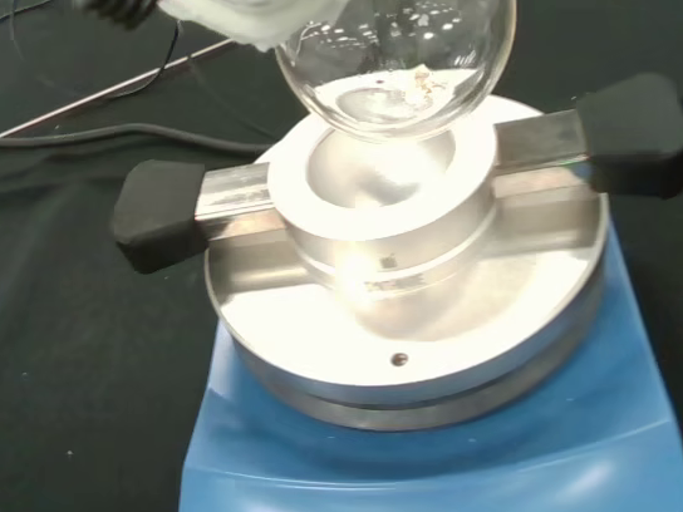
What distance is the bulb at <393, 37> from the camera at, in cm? 21.5
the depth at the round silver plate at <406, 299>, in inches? 9.7
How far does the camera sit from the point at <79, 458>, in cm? 35.2
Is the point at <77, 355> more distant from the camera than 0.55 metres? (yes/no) no
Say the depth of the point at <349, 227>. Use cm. 23.6
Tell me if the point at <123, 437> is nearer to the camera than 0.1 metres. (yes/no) no
